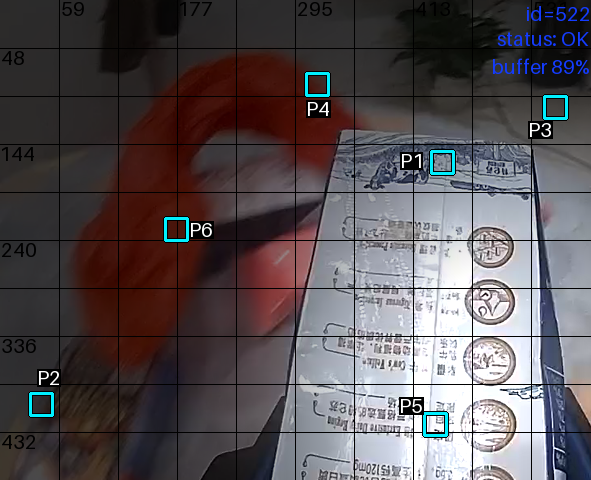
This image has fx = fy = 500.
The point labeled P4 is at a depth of 27.2 cm.
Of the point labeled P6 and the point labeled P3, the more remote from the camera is the point labeled P3.
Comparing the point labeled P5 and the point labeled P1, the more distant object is the point labeled P1.
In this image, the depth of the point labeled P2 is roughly 19.9 cm.
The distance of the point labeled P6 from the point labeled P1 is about 11.2 cm.
